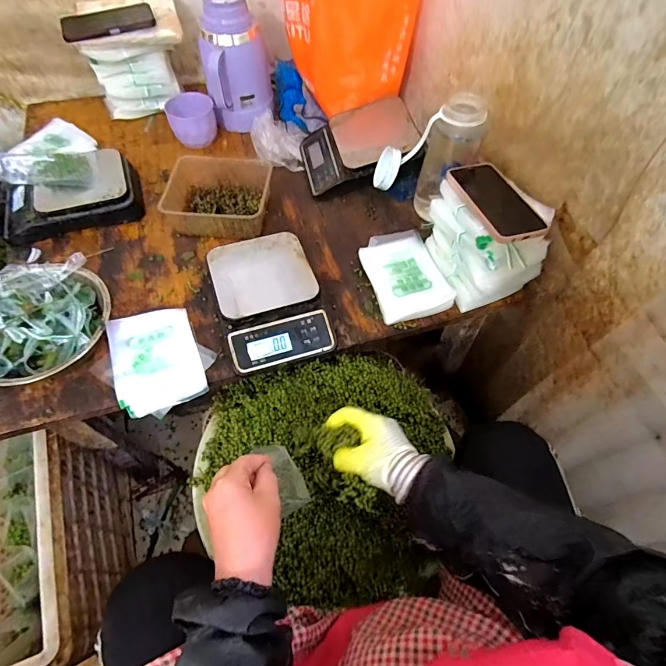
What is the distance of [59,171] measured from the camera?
0.68m

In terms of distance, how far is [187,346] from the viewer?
56.4cm

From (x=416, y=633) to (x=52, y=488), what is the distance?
0.56m

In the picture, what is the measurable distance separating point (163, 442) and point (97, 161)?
592 mm

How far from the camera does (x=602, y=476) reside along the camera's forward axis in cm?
59.2

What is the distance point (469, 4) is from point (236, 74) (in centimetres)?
42.6

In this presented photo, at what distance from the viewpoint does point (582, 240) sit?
1.758 ft

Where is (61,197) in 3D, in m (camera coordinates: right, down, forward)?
(-0.450, -0.222, 0.677)

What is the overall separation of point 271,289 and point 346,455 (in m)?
0.26

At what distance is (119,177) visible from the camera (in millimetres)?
703

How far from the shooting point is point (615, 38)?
437 millimetres

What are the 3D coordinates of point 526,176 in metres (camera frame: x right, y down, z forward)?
(0.289, -0.233, 0.605)

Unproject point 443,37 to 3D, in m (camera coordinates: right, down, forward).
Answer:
(0.189, -0.507, 0.708)

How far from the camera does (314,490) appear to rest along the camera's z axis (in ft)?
1.74

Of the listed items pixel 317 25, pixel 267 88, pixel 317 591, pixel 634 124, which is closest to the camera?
pixel 634 124

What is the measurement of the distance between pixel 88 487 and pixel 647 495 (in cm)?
91.3

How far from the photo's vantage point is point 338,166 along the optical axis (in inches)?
29.07

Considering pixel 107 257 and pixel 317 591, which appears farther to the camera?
pixel 107 257

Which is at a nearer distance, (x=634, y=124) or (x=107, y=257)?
(x=634, y=124)

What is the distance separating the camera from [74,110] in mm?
893

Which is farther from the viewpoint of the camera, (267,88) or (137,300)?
(267,88)

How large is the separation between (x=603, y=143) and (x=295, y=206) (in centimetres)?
47.5

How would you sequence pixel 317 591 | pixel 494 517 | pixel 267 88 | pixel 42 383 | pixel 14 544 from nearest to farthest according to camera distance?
1. pixel 494 517
2. pixel 317 591
3. pixel 42 383
4. pixel 14 544
5. pixel 267 88
